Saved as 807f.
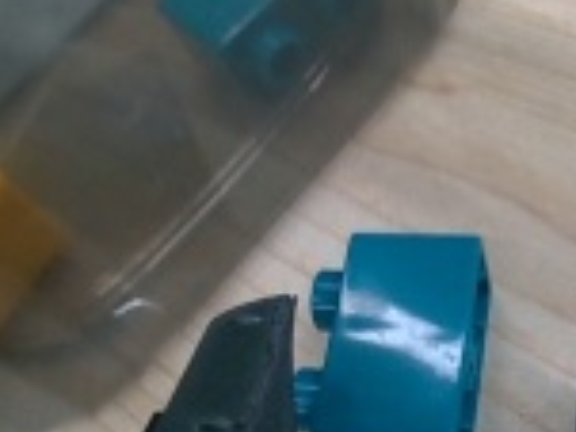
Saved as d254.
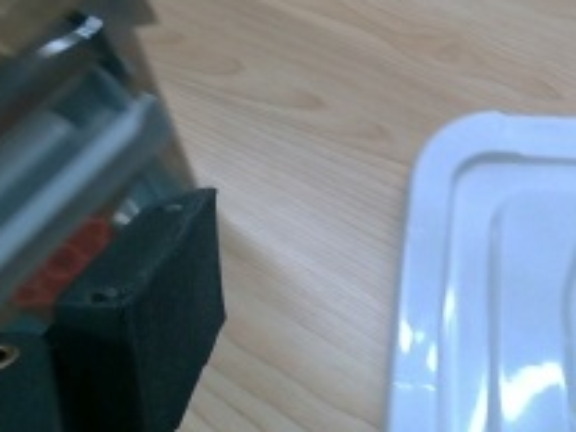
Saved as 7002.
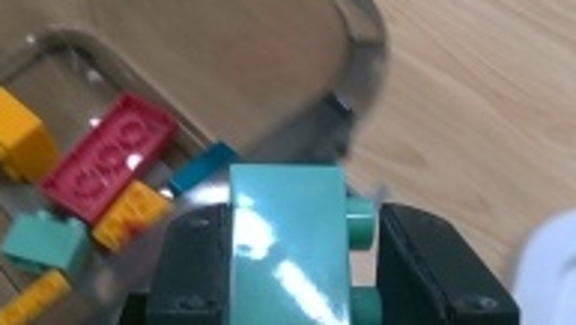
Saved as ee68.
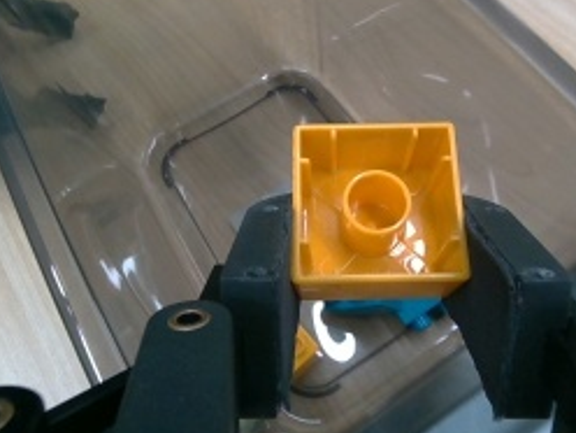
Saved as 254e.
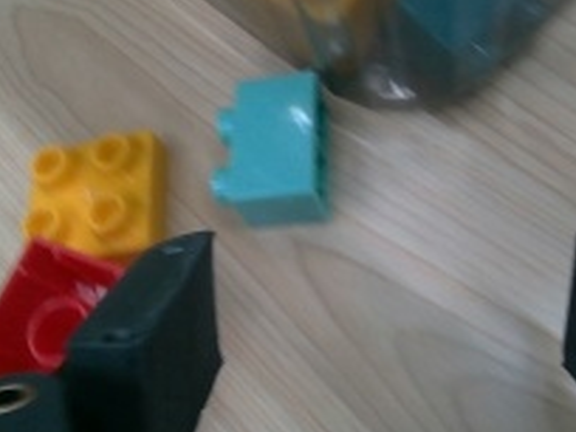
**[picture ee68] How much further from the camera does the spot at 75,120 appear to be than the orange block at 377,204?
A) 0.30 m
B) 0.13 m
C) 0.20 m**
C

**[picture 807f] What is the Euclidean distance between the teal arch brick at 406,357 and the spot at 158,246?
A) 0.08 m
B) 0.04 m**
B

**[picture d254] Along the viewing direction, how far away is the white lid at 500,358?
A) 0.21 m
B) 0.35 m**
A

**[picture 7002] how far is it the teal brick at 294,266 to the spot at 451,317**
0.03 m

